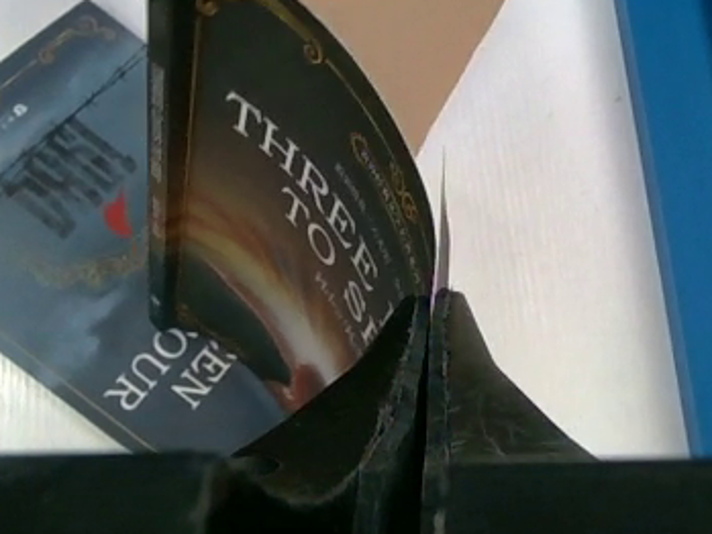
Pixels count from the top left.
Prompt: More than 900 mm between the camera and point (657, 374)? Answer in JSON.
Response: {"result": false}

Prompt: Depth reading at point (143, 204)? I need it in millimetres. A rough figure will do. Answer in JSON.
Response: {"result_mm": 365}

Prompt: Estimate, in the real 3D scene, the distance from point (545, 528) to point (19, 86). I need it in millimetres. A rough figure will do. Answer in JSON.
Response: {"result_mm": 383}

